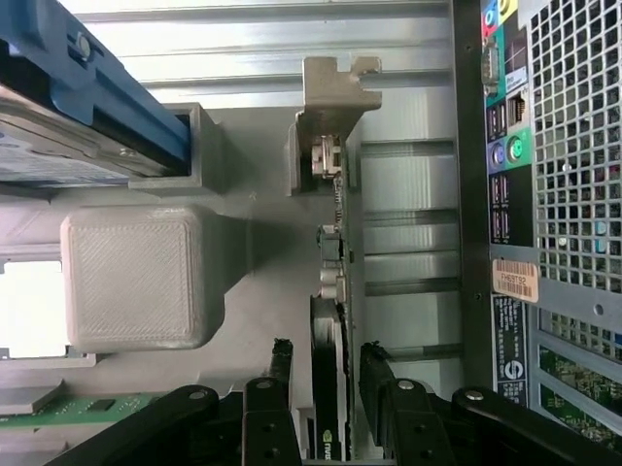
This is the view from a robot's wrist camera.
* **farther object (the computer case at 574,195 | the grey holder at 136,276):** computer case
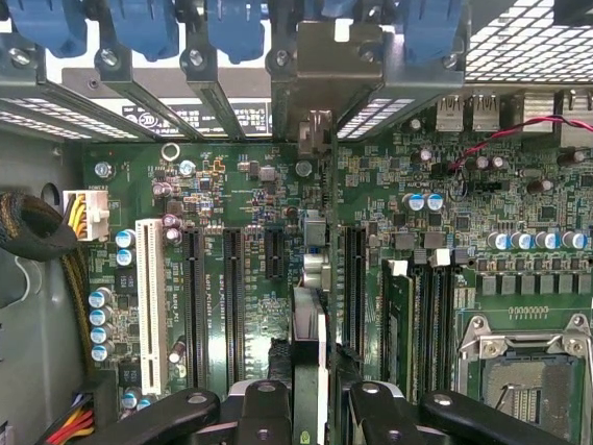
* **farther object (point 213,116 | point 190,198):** point 190,198
